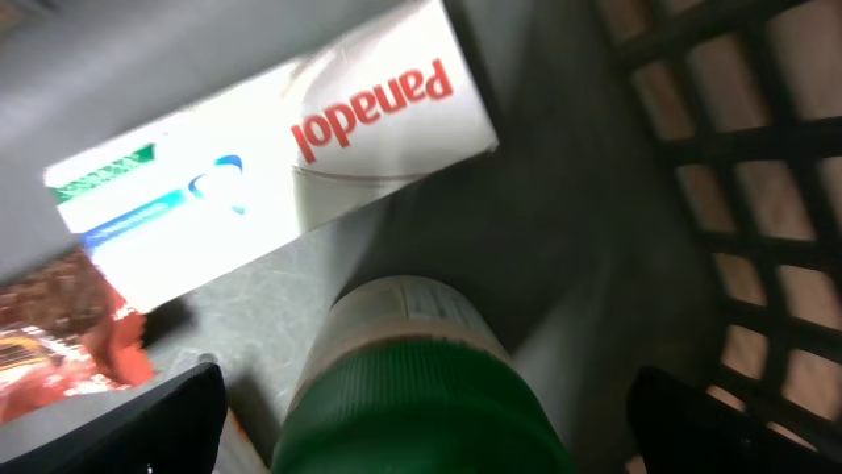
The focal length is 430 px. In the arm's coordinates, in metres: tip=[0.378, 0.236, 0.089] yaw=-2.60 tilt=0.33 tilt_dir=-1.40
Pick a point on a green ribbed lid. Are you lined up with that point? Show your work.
Green ribbed lid: at (419, 407)
Spot straight below the gripper: (419, 388)
Offset right in the image: about -0.002 m
Offset up in the image: about 0.007 m, ignoring height (the point only appears below the landing spot because of the viewpoint)
Image right, in the arm's axes = (cos(yaw), sin(yaw)) = (cos(-2.60), sin(-2.60)) = (-0.857, -0.516)
Image up, in the arm's axes = (-sin(yaw), cos(yaw)) = (0.516, -0.857)
Move = offset right * image right + offset up * image up = -0.002 * (-0.857, -0.516) + 0.007 * (0.516, -0.857) = (0.005, -0.005) m
New position = tip + move = (0.378, 0.236) + (0.005, -0.005) = (0.383, 0.231) m
Length of the move = sqrt(0.005^2 + (-0.005)^2) = 0.007 m
Lined up (within 0.02 m)? 0.007 < 0.02, so yes
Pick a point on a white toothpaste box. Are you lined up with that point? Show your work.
White toothpaste box: at (191, 195)
Spot straight below the gripper: (419, 388)
Offset right in the image: about -0.060 m
Offset up in the image: about 0.041 m
Image right, in the arm's axes = (cos(yaw), sin(yaw)) = (cos(-2.60), sin(-2.60)) = (-0.857, -0.516)
Image up, in the arm's axes = (-sin(yaw), cos(yaw)) = (0.516, -0.857)
Move = offset right * image right + offset up * image up = -0.060 * (-0.857, -0.516) + 0.041 * (0.516, -0.857) = (0.073, -0.004) m
New position = tip + move = (0.378, 0.236) + (0.073, -0.004) = (0.451, 0.232) m
Length of the move = sqrt(0.073^2 + (-0.004)^2) = 0.073 m
Lined up (within 0.02 m)? 0.073 >= 0.02, so no
